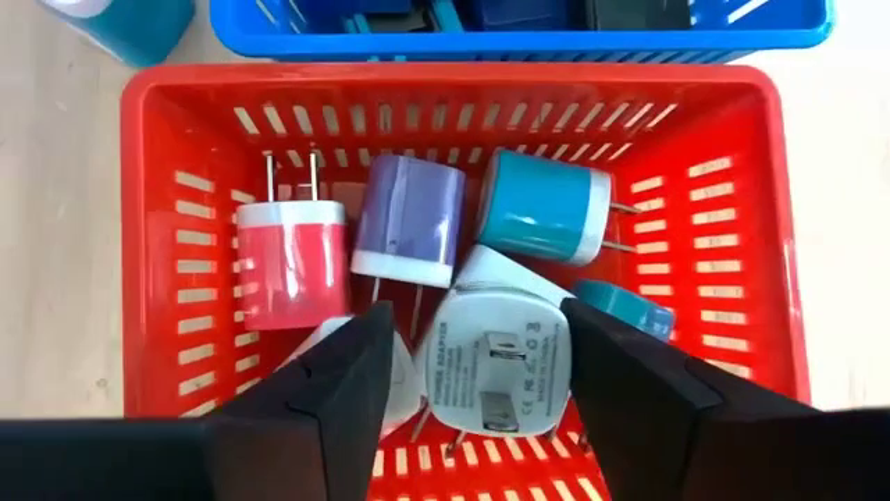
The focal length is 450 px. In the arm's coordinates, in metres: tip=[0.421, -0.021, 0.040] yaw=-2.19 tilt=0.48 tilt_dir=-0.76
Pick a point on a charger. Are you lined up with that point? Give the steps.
Charger: pixel (494, 355)
Spot straight below the gripper: (486, 323)
Gap right in the image ≈ 0.001 m
Gap up in the image ≈ -0.007 m
Image right, in the arm's axes = (cos(yaw), sin(yaw)) = (cos(-2.19), sin(-2.19)) = (-0.580, -0.814)
Image up, in the arm's axes = (-sin(yaw), cos(yaw)) = (0.814, -0.580)
Move = gap right × image right + gap up × image up = 0.001 × (-0.580, -0.814) + (-0.007) × (0.814, -0.580) = (-0.006, 0.003) m
Goal = tip + move = (0.421, -0.021) + (-0.006, 0.003) = (0.415, -0.018) m
Length of the move = √((-0.006)² + 0.003²) = 0.007 m
Lined up (within 0.02 m)? 0.007 < 0.02, so yes
